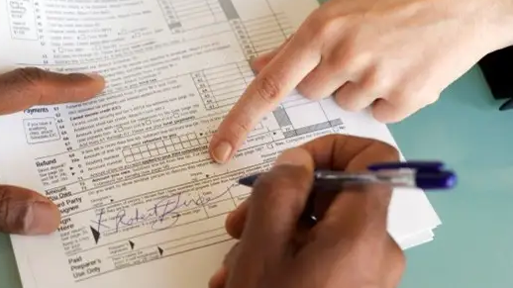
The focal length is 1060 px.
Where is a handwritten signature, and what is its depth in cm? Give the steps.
Position in the image: (154, 212)
Edge pixels: (94, 227), (233, 186)
Size in pixels = √((233 − 94)² + (227 − 186)²) = 145 px
Real size ≈ 8.1 cm
Distance from the camera = focal length × real size / size in pixels = 1060 × 8.1 / 145 = 59.2 cm
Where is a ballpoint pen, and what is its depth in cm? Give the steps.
Position in the image: (383, 175)
Edge pixels: (239, 181), (455, 175)
Size in pixels = √((455 − 239)² + (181 − 175)²) = 216 px
Real size ≈ 10.2 cm
Distance from the camera = focal length × real size / size in pixels = 1060 × 10.2 / 216 = 50.1 cm
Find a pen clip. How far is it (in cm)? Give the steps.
Position in the image: (422, 173)
Edge pixels: (368, 166), (456, 180)
Size in pixels = √((456 − 368)² + (180 − 166)²) = 89 px
Real size ≈ 4.1 cm
Distance from the camera = focal length × real size / size in pixels = 1060 × 4.1 / 89 = 48.8 cm
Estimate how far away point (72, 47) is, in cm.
65.4
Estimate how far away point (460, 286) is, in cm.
59.2
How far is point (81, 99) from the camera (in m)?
0.630
